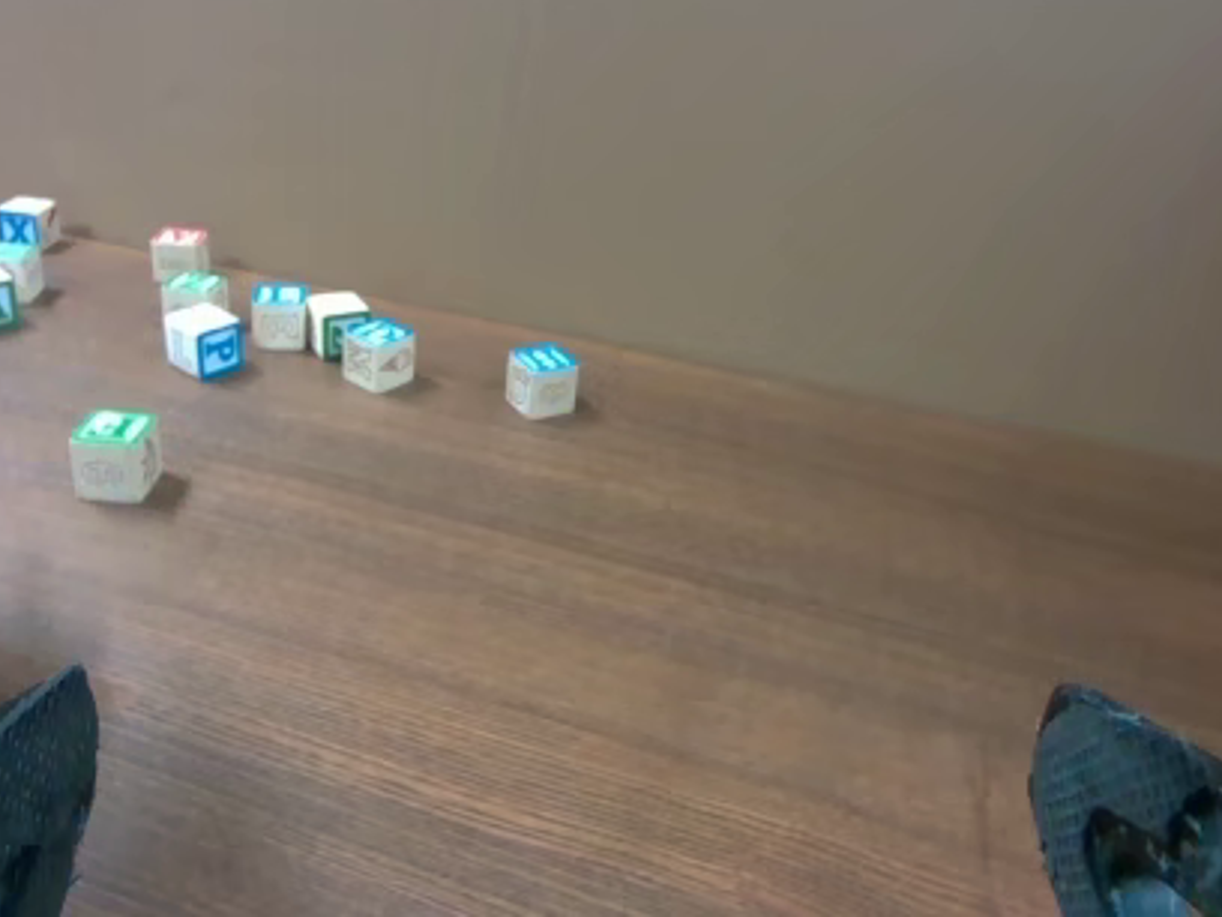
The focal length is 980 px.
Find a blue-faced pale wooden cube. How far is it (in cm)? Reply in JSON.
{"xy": [199, 328], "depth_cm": 54.1}
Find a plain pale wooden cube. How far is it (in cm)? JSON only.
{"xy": [112, 442], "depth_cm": 42.4}
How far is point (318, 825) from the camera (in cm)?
29.6
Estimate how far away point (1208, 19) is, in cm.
49.1
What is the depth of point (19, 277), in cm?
60.2
